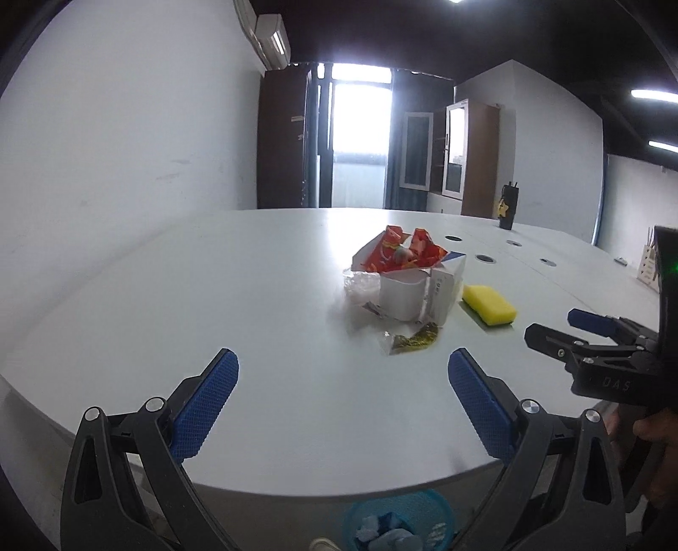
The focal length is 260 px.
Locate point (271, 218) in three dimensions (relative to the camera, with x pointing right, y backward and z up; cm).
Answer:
(-27.2, -96.0, 23.9)

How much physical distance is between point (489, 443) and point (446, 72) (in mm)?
3874

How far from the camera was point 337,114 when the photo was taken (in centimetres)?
302.0

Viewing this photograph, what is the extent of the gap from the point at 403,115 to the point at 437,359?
136.25 inches

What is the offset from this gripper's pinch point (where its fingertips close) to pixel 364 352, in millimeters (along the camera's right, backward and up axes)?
(26, -162, -48)

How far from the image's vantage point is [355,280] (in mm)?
436

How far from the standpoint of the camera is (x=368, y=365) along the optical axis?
0.27 metres

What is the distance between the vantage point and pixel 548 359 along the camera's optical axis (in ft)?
0.86

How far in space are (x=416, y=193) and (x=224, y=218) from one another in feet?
9.36

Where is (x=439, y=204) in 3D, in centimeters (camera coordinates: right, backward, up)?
(113.1, -278.5, 88.5)

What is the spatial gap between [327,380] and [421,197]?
3.39 m

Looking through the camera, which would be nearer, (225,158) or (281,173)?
(225,158)

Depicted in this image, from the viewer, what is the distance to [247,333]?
1.025 feet

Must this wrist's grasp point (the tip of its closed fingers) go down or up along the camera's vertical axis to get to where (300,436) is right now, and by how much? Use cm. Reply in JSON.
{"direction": "down", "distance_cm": 9.4}

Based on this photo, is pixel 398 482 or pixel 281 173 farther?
pixel 281 173

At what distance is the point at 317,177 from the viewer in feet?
10.82

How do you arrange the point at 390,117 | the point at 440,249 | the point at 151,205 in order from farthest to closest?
the point at 390,117, the point at 151,205, the point at 440,249

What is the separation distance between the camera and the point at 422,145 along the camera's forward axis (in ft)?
9.53

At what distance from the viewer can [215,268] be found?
1.633 feet

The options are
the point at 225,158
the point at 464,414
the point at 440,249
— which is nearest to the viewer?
the point at 464,414

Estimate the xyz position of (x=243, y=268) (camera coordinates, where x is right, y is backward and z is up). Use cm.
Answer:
(-20.4, -50.9, 2.6)

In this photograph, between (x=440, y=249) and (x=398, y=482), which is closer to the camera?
(x=398, y=482)

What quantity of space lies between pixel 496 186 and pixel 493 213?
294mm

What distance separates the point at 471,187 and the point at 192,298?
8.477ft

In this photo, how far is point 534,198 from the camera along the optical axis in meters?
2.01

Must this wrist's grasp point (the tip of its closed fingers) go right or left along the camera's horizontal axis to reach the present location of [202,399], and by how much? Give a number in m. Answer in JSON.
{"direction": "left", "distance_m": 0.051}

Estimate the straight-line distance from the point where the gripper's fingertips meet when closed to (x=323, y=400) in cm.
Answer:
12.3
